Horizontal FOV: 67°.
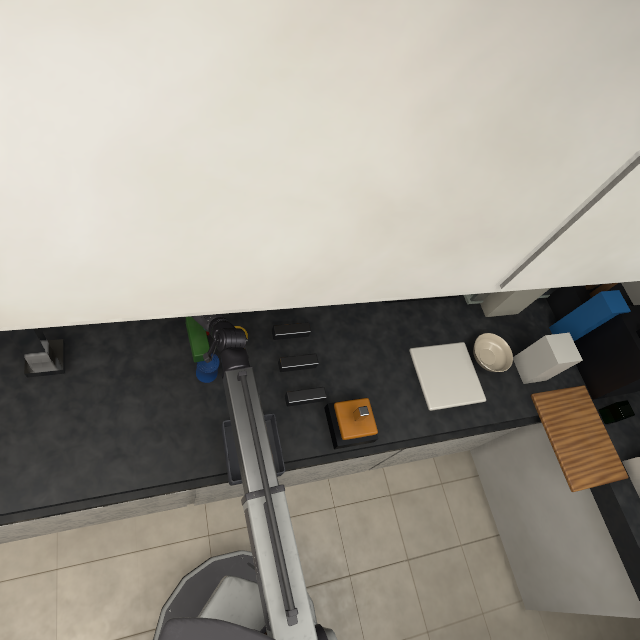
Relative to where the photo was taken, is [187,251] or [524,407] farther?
[524,407]

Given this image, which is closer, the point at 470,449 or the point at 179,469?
the point at 179,469

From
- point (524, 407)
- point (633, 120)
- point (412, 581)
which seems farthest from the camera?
point (412, 581)

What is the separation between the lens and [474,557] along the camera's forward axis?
7.848 ft

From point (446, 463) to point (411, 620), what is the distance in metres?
0.762

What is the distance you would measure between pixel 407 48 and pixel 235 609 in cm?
122.3

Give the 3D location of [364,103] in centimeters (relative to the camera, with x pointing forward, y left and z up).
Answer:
(50.0, -4.6, 22.4)

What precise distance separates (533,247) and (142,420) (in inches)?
45.46

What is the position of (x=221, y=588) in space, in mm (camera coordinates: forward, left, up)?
(1177, 240, -655)

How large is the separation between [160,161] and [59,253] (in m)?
0.202

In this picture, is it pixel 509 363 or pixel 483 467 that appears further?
pixel 483 467

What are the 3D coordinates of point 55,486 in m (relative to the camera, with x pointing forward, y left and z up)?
(1.298, 0.712, -0.448)

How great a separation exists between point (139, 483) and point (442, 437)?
994 mm

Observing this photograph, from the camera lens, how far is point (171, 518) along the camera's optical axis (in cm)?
213.7

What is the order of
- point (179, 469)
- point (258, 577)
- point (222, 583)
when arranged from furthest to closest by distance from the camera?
point (179, 469) → point (222, 583) → point (258, 577)

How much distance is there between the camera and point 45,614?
6.147ft

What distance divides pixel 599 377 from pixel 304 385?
1.152 m

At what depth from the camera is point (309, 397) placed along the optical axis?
1557mm

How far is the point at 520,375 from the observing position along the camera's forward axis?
1857mm

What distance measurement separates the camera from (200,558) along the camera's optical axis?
2.093m

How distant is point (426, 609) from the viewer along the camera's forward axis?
222.5 centimetres

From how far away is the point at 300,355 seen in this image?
1.620 m

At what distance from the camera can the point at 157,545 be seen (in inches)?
81.72
